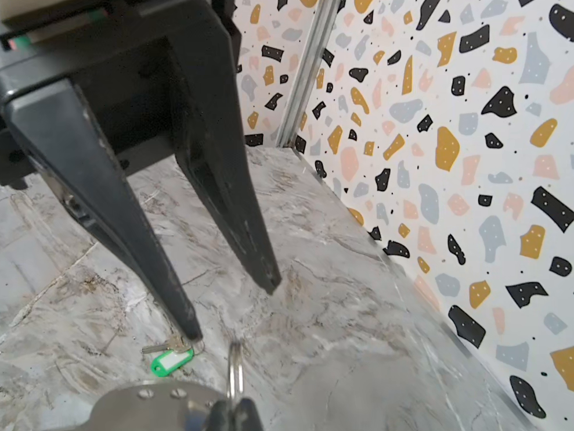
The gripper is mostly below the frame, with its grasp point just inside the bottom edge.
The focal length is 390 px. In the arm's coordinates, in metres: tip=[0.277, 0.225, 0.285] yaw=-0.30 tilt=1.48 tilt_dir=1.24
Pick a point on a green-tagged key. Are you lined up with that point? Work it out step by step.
Green-tagged key: at (167, 362)
Spot straight below the gripper: below the picture
Offset right in the picture ≈ 0.006 m
Offset up in the picture ≈ 0.207 m
Picture right, in the arm's axes = (cos(yaw), sin(yaw)) = (cos(-0.30), sin(-0.30)) = (0.955, -0.296)
Picture up, in the arm's axes = (-sin(yaw), cos(yaw)) = (0.296, 0.955)
Move = offset right * picture right + offset up * picture up = 0.006 * (0.955, -0.296) + 0.207 * (0.296, 0.955) = (0.067, 0.196) m
New position = tip + move = (0.277, 0.225) + (0.067, 0.196) = (0.344, 0.421) m
Length of the move = sqrt(0.067^2 + 0.196^2) = 0.207 m
Lined up (within 0.02 m)? 0.207 >= 0.02, so no
